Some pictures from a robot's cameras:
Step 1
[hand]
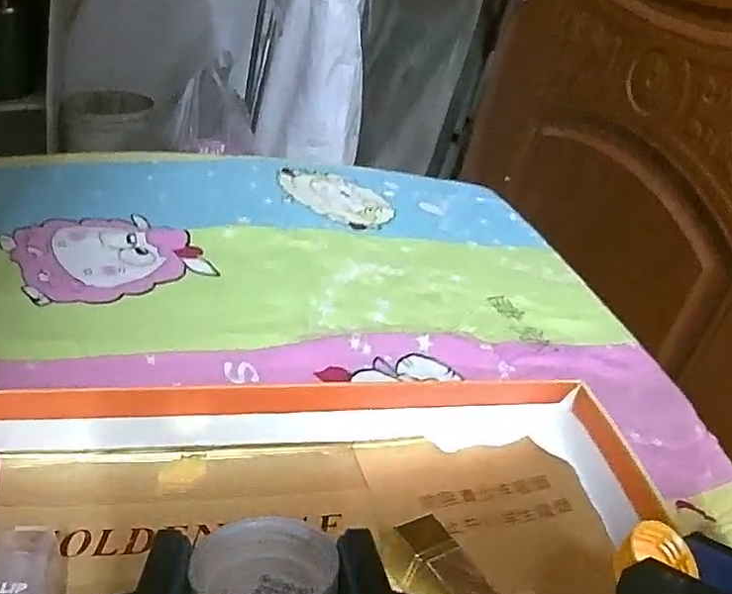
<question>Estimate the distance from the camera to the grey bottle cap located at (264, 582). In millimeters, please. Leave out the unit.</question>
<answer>108</answer>
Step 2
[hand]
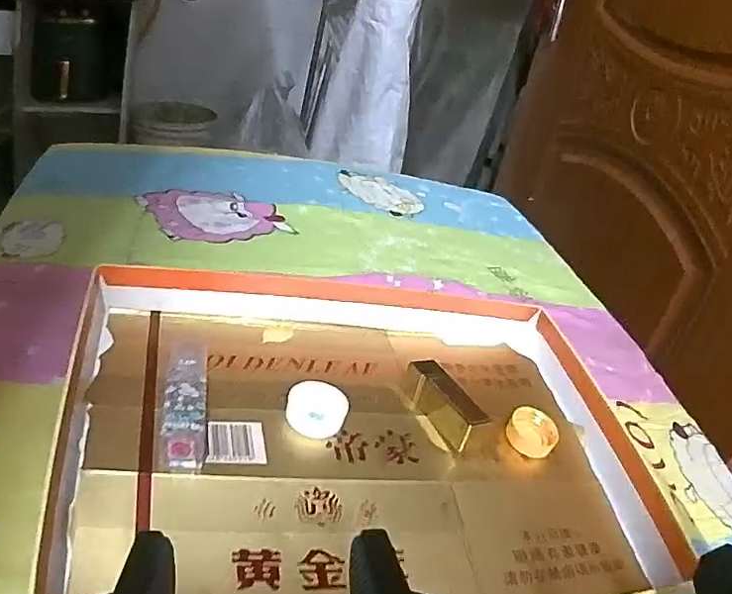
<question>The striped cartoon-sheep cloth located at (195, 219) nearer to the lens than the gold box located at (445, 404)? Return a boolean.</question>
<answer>False</answer>
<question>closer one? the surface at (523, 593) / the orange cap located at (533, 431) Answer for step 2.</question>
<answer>surface at (523, 593)</answer>
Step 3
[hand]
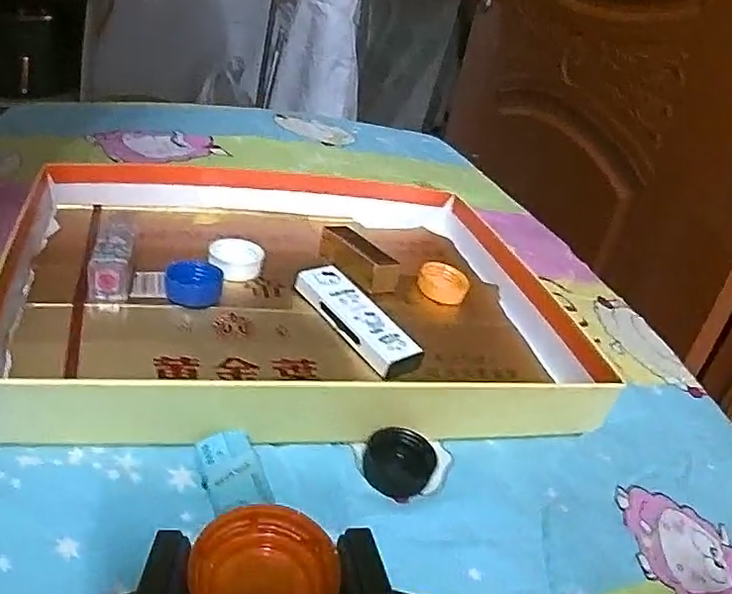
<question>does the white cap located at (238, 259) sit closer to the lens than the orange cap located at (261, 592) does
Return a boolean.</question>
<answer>False</answer>
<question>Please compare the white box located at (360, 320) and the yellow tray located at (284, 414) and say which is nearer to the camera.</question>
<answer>yellow tray</answer>
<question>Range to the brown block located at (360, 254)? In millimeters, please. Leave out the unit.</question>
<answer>350</answer>
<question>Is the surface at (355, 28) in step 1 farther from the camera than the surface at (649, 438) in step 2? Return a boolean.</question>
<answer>True</answer>
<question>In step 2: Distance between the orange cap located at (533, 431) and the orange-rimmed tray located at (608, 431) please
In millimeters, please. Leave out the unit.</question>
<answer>50</answer>
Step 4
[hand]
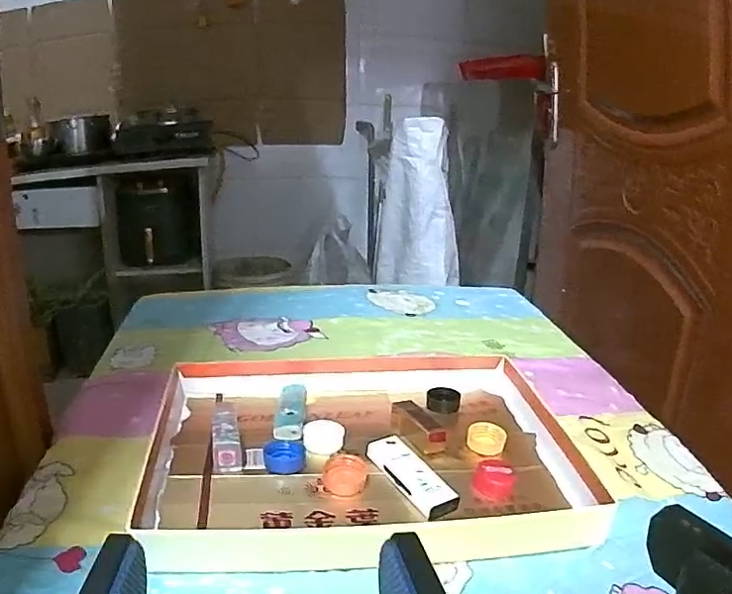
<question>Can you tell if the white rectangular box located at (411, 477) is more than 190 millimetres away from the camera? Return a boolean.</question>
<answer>True</answer>
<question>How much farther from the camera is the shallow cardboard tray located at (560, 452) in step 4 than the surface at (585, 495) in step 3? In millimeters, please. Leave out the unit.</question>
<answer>168</answer>
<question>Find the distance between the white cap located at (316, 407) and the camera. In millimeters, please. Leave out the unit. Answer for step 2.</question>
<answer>294</answer>
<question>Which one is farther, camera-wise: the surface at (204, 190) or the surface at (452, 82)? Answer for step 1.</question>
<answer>surface at (452, 82)</answer>
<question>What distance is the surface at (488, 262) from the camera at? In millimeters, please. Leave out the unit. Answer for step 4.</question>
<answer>1881</answer>
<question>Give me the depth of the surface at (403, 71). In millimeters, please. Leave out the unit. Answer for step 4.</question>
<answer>2326</answer>
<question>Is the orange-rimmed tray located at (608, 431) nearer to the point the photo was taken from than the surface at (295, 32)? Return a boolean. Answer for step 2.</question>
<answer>True</answer>
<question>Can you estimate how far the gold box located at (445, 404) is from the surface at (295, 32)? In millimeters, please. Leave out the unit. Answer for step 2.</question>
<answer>2029</answer>
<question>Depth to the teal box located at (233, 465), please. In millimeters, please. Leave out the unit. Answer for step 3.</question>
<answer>209</answer>
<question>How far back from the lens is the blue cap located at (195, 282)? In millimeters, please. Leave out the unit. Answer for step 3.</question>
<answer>295</answer>
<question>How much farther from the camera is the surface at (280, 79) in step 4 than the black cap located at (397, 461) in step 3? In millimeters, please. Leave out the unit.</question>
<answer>2010</answer>
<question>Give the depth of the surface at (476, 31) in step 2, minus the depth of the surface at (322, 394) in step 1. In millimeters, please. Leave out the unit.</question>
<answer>1413</answer>
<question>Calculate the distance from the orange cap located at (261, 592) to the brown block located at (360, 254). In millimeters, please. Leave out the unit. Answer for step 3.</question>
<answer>259</answer>
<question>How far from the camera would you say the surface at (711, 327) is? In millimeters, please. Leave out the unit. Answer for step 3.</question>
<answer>663</answer>
